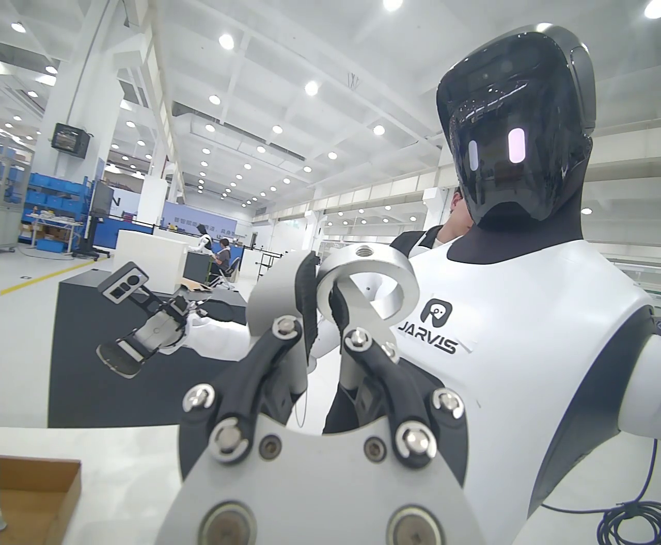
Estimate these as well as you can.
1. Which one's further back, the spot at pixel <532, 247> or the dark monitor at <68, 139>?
the dark monitor at <68, 139>
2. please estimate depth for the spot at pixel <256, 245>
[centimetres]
722.7 cm
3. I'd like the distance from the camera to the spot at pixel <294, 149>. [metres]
6.611 m
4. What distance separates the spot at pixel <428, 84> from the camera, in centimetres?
389.6 cm
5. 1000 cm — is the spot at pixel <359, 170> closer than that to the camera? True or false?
true
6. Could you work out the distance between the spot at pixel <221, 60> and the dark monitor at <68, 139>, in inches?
133.7 in
